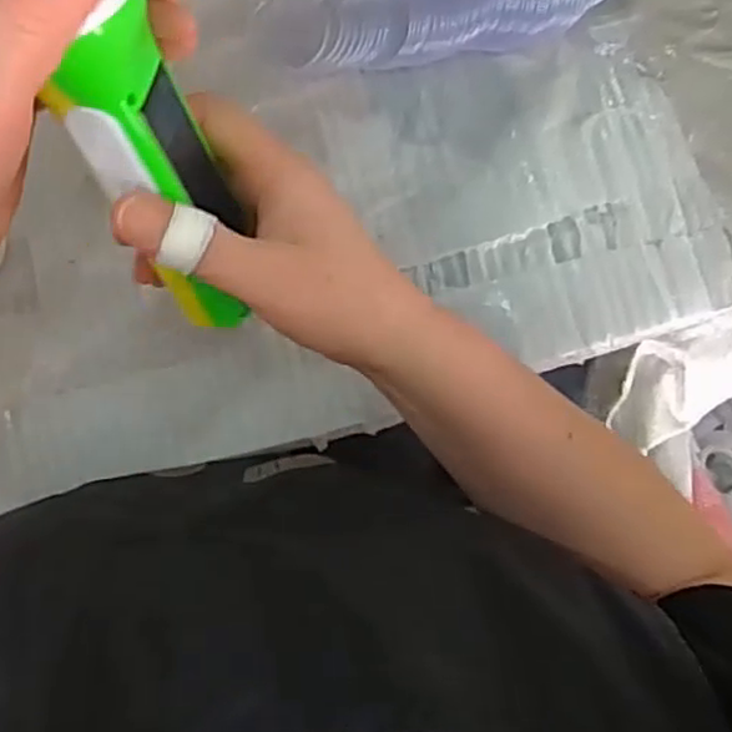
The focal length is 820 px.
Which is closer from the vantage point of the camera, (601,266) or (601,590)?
(601,590)

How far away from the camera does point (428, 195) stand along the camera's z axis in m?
0.432

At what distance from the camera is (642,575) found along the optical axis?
0.368 m

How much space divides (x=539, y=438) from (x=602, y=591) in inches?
2.84

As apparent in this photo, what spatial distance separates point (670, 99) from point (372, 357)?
0.843 ft

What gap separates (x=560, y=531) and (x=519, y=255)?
5.87 inches

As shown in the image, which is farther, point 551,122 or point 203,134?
point 551,122

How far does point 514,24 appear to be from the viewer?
1.362ft

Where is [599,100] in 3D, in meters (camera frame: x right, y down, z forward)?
(0.127, -0.148, 0.450)

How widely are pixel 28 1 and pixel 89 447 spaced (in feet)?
0.782

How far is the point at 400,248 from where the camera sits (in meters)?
0.429

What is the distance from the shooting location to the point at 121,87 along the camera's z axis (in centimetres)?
24.5

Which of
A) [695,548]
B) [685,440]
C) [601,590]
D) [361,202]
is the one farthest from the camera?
[685,440]

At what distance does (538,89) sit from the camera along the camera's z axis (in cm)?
44.4

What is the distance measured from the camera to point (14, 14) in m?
0.195

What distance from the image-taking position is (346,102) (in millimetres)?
421

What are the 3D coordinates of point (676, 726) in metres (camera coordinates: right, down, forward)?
(0.085, 0.098, 0.245)

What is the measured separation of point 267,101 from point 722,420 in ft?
1.527

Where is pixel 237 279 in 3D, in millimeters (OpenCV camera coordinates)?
(-47, -32, 292)

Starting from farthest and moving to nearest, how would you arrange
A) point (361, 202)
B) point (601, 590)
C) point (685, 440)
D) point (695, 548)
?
point (685, 440) > point (361, 202) > point (695, 548) > point (601, 590)

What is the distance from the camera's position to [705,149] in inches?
18.11

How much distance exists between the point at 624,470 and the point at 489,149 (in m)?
0.180
